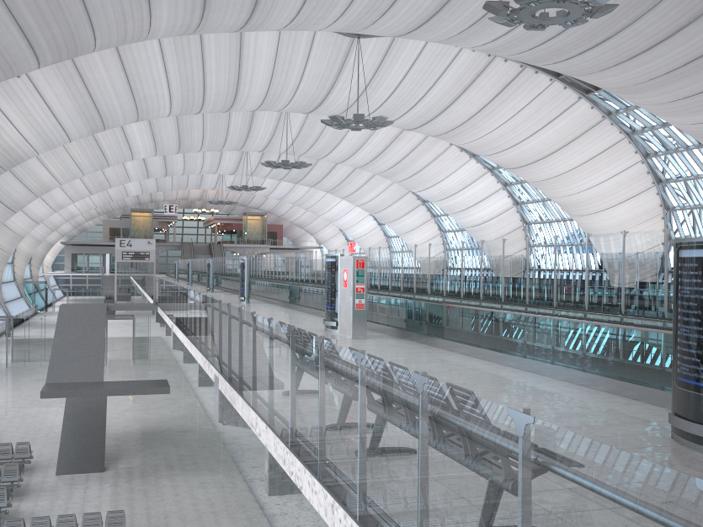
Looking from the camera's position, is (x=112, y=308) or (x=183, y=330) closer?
(x=183, y=330)

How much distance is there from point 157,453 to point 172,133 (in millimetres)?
39038

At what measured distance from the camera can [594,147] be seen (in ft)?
162

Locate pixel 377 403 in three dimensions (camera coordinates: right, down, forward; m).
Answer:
(0.15, 0.81, 4.28)

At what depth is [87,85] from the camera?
39840mm

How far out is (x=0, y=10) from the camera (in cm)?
2327

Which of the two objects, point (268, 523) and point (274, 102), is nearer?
point (268, 523)

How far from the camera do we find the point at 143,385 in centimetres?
2239

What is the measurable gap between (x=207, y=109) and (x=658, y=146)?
1125 inches

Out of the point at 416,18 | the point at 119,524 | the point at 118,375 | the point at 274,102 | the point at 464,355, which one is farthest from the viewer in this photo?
the point at 274,102

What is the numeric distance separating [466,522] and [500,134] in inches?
1924

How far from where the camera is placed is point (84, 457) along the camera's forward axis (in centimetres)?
2401

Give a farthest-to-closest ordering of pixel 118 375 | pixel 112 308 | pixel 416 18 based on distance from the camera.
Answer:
pixel 118 375
pixel 416 18
pixel 112 308

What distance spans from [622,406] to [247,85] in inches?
1519

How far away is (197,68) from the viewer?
41460mm

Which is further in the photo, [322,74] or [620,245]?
[322,74]

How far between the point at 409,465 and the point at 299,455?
8.11 feet

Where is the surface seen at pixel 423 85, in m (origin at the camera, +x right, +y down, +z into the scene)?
(4.42, -10.88, 45.73)

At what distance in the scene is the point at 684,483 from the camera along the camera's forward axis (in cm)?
196

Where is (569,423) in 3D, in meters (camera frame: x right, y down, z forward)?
(2.24, 1.65, 7.66)

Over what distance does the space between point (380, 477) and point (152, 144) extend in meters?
60.2

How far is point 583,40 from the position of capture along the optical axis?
106 ft

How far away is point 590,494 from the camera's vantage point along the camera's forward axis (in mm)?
2347
